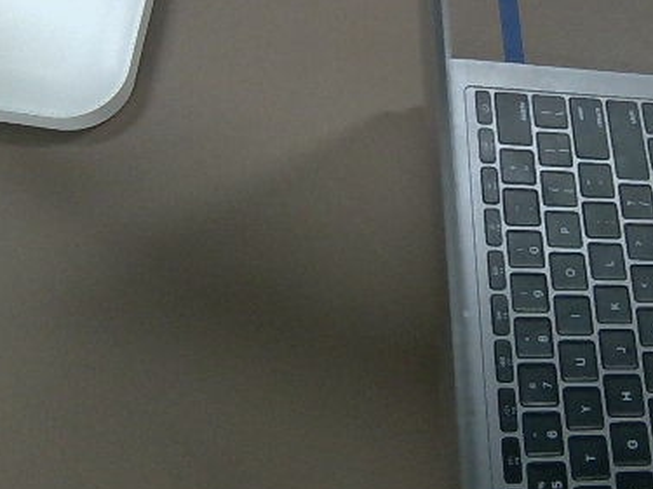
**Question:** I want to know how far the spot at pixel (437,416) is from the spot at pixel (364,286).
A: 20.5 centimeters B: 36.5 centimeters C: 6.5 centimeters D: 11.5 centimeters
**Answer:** C

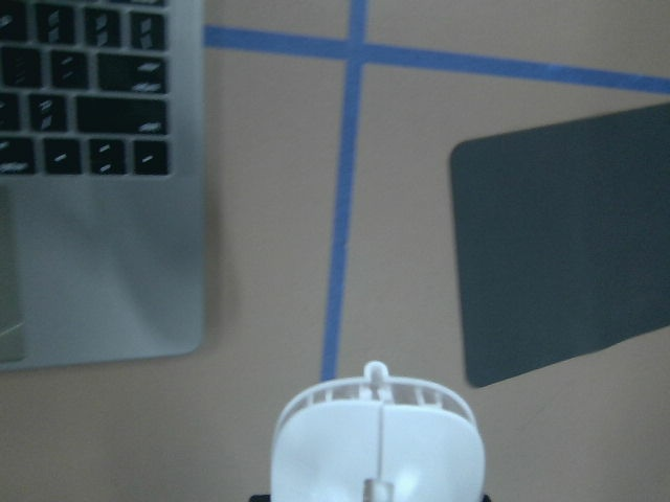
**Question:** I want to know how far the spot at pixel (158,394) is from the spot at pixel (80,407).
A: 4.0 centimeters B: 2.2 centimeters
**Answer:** A

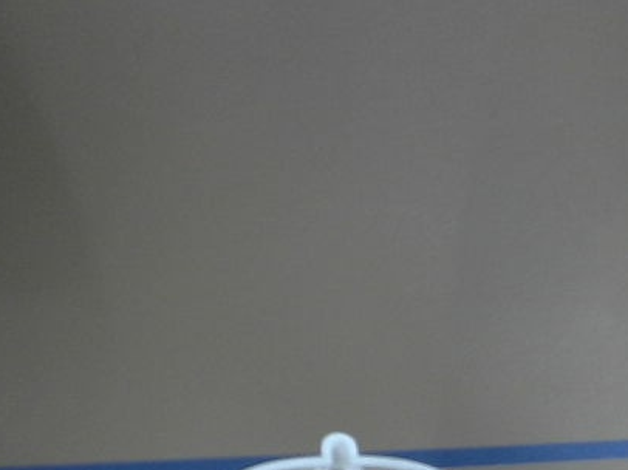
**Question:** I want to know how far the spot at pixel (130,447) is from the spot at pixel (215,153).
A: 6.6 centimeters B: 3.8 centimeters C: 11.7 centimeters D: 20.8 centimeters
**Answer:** C

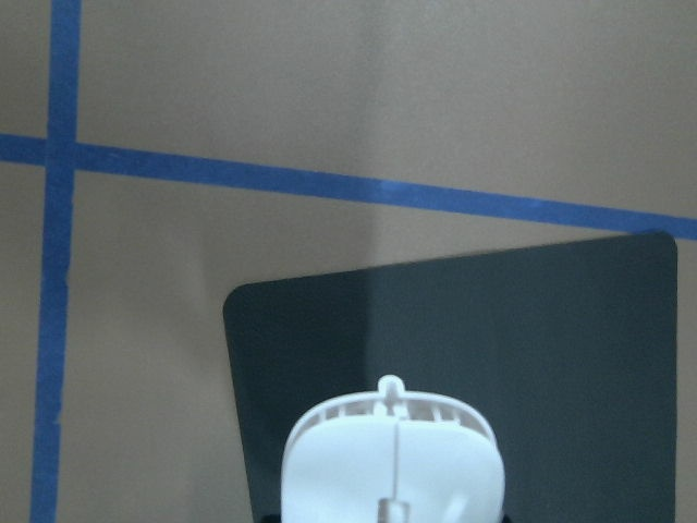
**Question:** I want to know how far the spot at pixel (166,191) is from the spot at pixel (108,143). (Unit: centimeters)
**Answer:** 2.7 centimeters

